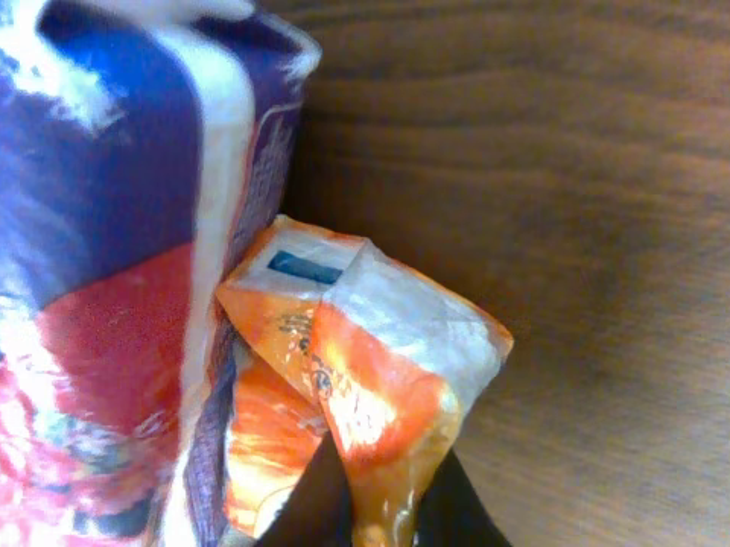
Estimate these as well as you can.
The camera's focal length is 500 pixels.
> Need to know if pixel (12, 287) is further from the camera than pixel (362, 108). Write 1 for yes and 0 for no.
0
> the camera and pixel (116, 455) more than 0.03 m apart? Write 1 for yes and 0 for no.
1
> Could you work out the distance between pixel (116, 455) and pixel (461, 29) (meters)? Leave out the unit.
0.086
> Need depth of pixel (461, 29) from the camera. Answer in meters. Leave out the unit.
0.079
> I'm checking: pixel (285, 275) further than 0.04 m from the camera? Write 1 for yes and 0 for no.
1
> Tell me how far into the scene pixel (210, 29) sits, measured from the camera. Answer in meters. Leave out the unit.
0.066
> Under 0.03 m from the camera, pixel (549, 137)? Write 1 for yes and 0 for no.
0
